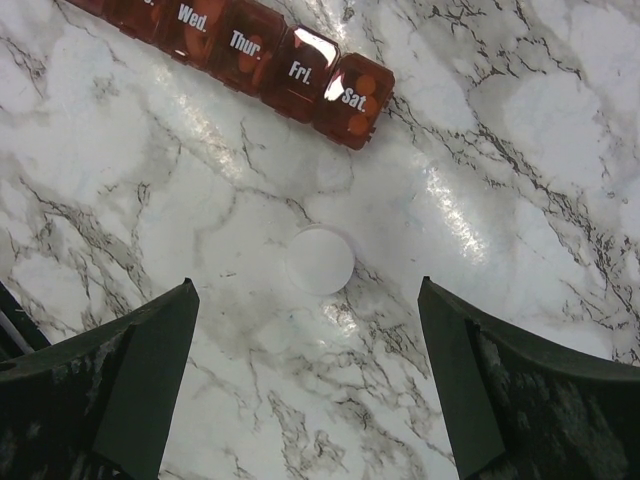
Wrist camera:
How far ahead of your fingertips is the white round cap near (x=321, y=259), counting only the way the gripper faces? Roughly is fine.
About 5cm.
